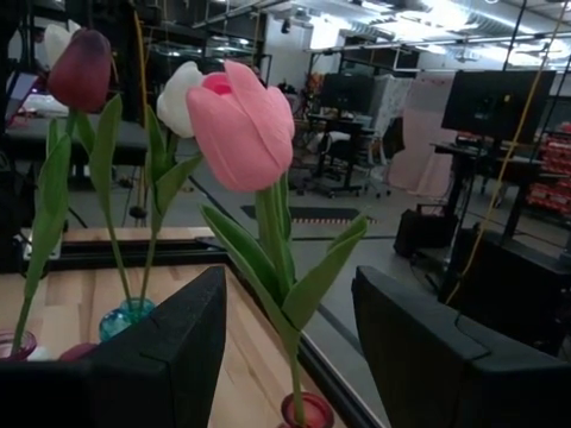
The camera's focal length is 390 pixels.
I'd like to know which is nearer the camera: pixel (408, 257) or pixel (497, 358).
Pixel (497, 358)
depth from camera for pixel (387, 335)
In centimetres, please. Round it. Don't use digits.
Nine centimetres
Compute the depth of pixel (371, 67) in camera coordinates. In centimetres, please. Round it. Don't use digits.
Five hundred twenty-seven centimetres
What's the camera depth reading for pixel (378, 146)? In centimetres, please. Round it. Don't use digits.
Five hundred twenty centimetres
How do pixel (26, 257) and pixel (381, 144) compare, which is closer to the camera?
Pixel (26, 257)
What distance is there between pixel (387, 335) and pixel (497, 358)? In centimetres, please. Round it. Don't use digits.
Three centimetres
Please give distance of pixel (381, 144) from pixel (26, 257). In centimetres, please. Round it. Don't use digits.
Four hundred ninety-four centimetres
